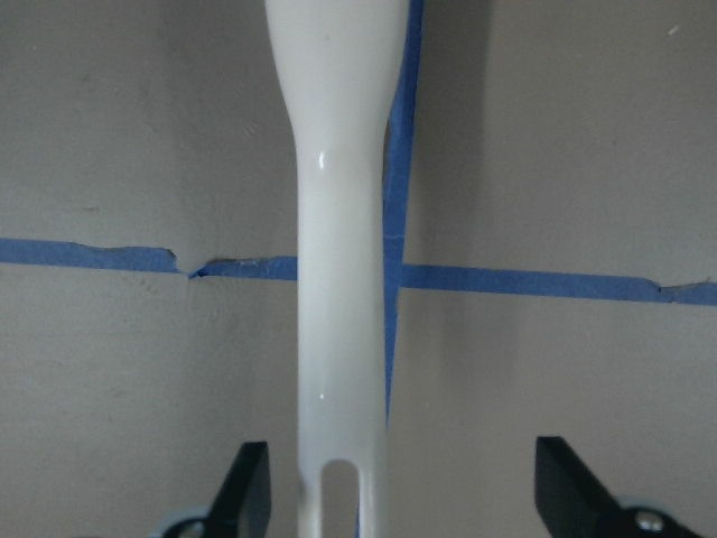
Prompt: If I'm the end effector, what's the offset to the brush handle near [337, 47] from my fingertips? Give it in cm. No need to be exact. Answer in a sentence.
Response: Seen from the gripper's frame, the fingertips reach the brush handle near [337, 47] by moving 2 cm left, 12 cm up and 2 cm back.

